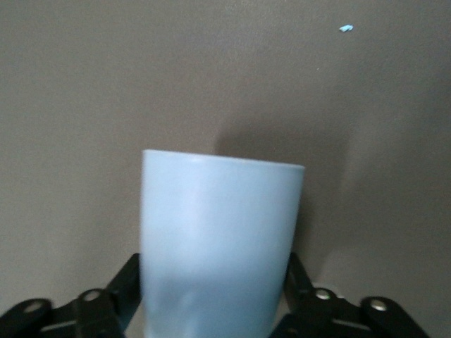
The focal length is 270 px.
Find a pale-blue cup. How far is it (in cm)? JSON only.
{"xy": [218, 214], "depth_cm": 9.4}
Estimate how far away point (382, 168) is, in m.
0.168
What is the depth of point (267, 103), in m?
0.181
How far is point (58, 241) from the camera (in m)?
0.224
